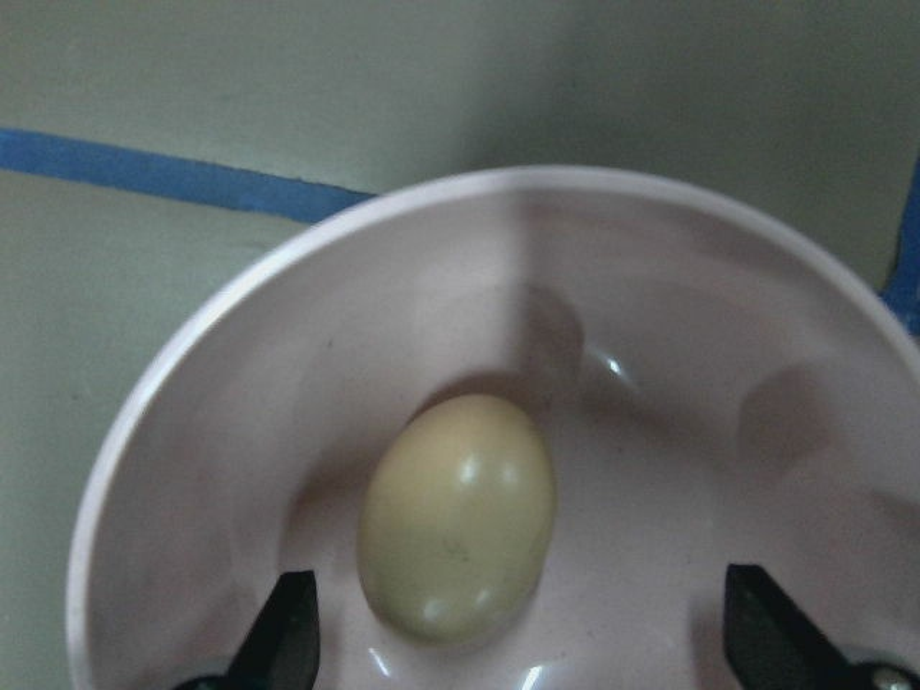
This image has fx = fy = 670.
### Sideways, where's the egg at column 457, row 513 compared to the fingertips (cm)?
1.3 left

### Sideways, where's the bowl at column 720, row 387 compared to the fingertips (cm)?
4.3 right

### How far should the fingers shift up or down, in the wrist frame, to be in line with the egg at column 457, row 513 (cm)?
2.7 up

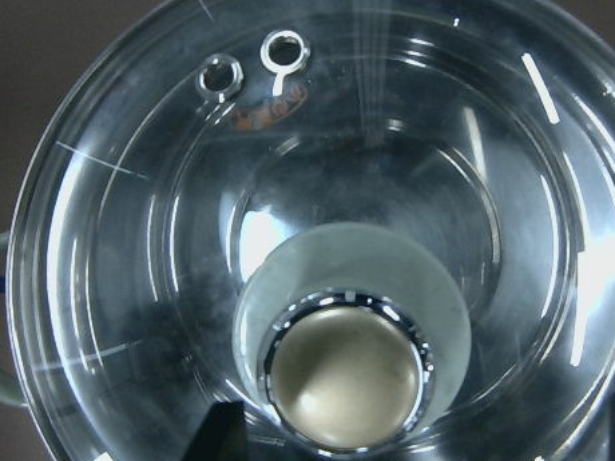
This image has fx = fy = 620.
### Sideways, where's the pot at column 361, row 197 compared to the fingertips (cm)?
2.0 left

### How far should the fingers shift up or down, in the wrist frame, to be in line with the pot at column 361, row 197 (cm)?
3.8 up

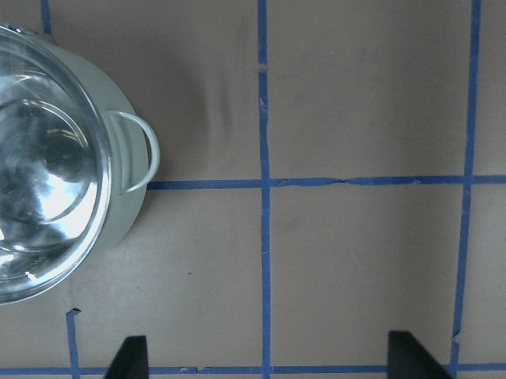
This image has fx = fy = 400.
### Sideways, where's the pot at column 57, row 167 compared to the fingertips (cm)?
20.3 left

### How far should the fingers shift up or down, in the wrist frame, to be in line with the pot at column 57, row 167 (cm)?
6.2 up

